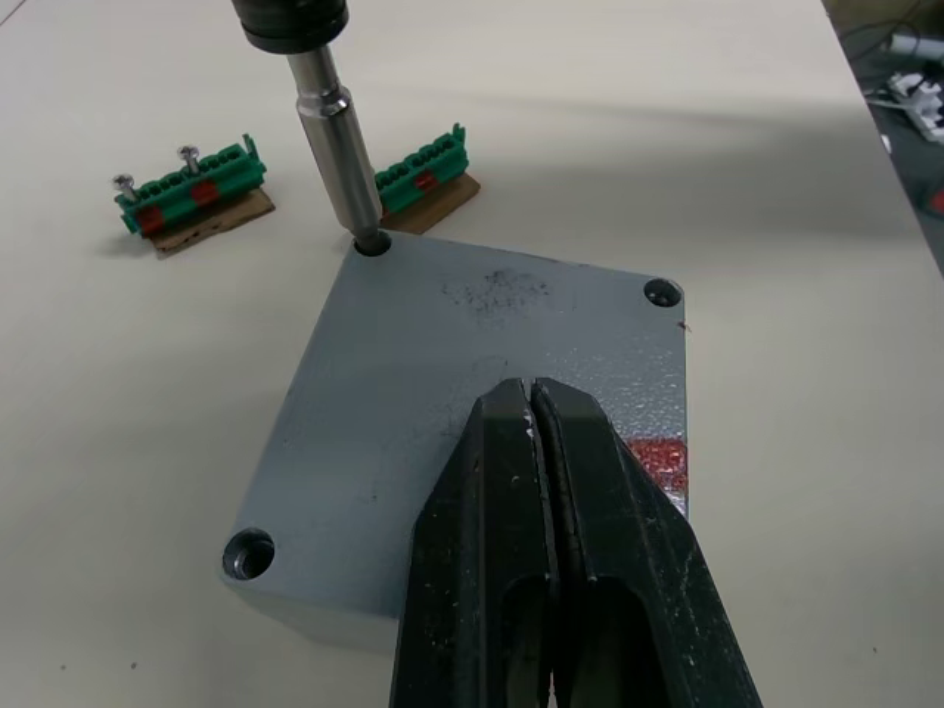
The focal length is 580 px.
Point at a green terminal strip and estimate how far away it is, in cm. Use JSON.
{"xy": [440, 161], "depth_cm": 19.8}
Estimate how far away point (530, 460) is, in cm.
7.2
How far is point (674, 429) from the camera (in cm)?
10.0
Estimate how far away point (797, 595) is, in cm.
14.4
